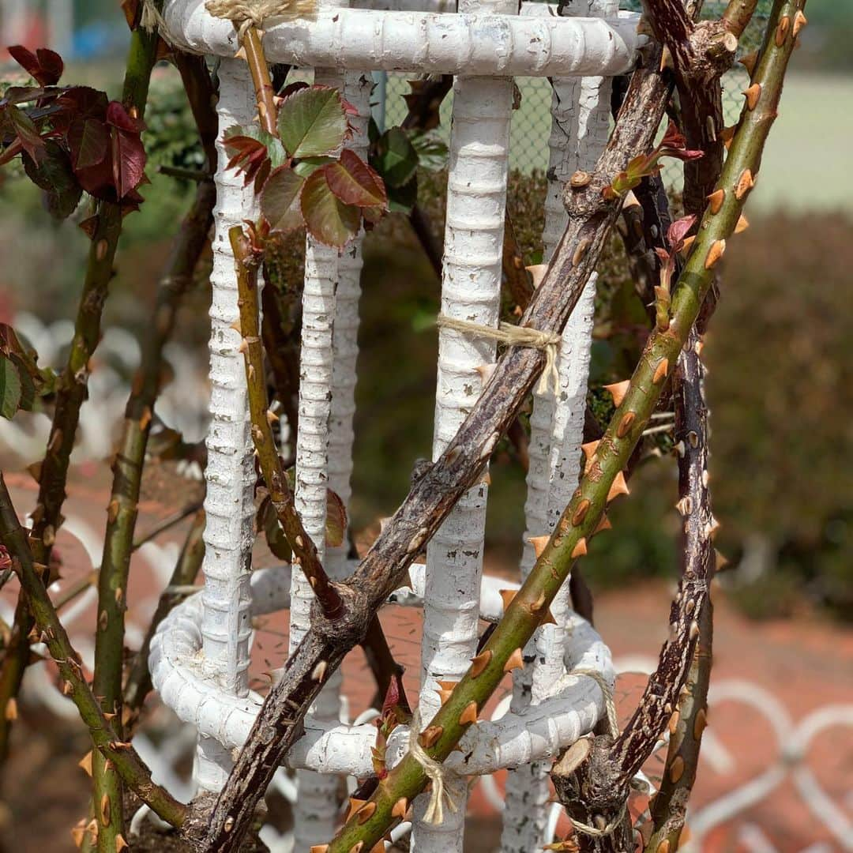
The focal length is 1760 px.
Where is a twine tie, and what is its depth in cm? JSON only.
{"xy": [515, 340], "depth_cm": 68.3}
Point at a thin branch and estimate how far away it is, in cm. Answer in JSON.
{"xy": [128, 492], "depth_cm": 88.9}
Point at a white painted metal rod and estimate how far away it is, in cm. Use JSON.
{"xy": [226, 444], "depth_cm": 73.8}
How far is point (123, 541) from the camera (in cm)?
88.4
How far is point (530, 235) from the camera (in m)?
0.938
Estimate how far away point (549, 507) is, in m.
0.789
